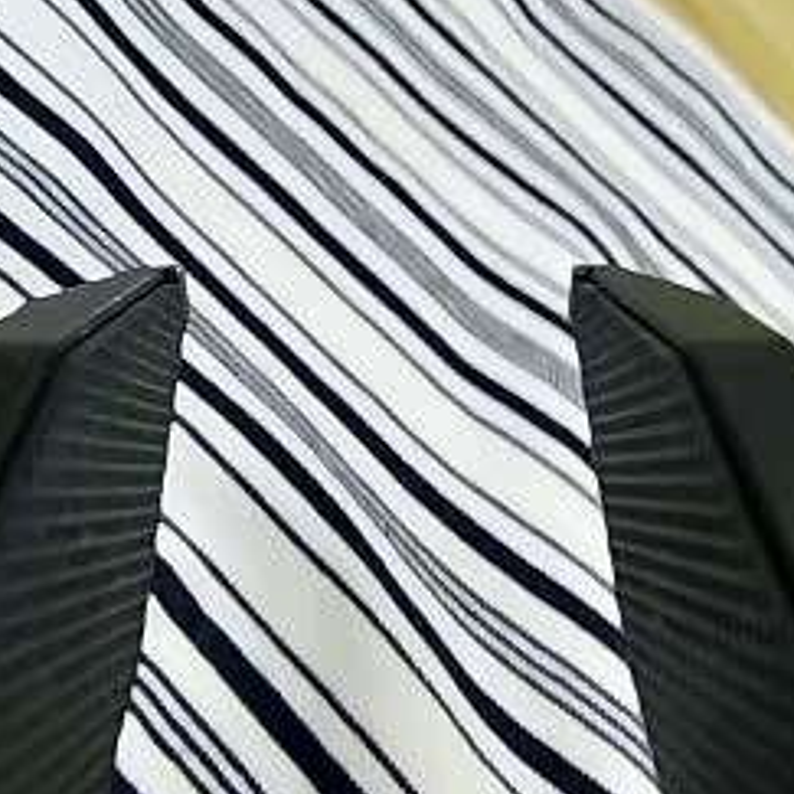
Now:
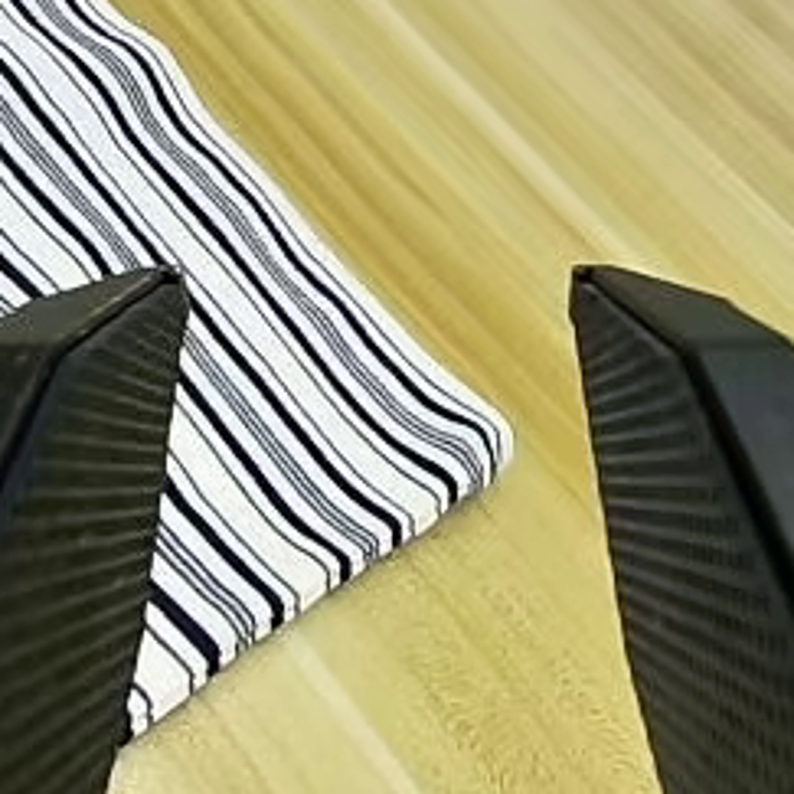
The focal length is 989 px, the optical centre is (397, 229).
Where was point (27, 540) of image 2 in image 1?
on the gripper
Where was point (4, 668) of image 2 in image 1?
on the gripper
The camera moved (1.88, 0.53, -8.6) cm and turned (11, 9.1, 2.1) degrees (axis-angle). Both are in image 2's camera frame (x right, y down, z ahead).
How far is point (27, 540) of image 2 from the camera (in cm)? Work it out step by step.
Same point in image 1: it moves with the camera, so can't triangulate
Depth ≈ 6.5 cm
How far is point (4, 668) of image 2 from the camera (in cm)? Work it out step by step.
Same point in image 1: it moves with the camera, so can't triangulate
Depth ≈ 6.2 cm
